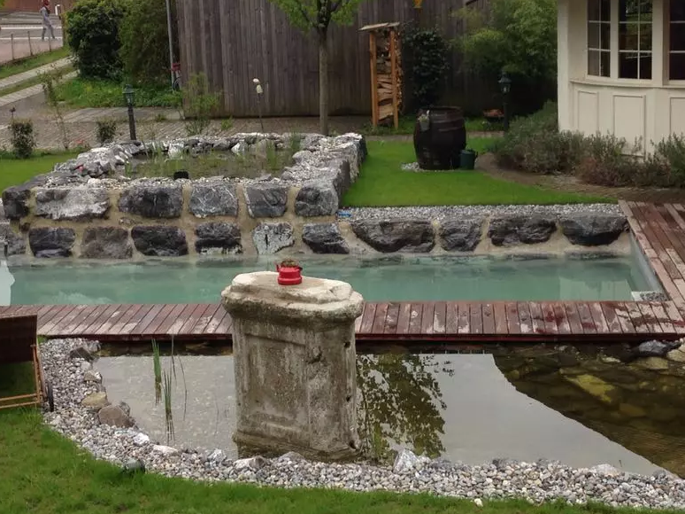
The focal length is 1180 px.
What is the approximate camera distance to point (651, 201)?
40.9 ft

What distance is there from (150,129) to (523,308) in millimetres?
10315

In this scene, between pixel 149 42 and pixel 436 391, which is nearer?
pixel 436 391

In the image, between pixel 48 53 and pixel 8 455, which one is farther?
pixel 48 53

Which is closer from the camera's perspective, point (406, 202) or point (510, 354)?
point (510, 354)

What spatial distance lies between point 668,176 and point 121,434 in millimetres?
7619

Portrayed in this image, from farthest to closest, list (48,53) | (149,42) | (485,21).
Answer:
(48,53) → (149,42) → (485,21)

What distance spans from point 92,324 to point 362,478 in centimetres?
368

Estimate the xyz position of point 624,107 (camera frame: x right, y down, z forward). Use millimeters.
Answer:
(3179, -1681, 13230)

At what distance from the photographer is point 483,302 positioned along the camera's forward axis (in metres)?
9.73

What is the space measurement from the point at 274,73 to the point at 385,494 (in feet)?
45.6

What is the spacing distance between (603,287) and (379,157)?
18.1 feet

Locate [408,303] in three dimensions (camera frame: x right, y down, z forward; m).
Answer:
(0.54, 0.38, 9.78)

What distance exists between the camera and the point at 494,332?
8.92 meters

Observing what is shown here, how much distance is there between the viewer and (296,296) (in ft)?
22.6

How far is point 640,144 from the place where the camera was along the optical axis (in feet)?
43.1

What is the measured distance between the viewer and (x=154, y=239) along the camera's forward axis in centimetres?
1220

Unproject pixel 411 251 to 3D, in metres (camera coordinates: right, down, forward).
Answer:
(0.69, -0.06, 11.86)

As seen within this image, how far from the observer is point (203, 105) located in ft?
55.9

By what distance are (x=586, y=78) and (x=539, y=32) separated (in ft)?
9.11

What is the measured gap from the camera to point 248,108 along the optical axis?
771 inches

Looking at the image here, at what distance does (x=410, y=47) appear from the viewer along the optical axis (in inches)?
723

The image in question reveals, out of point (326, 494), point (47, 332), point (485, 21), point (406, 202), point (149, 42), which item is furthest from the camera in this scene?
point (149, 42)
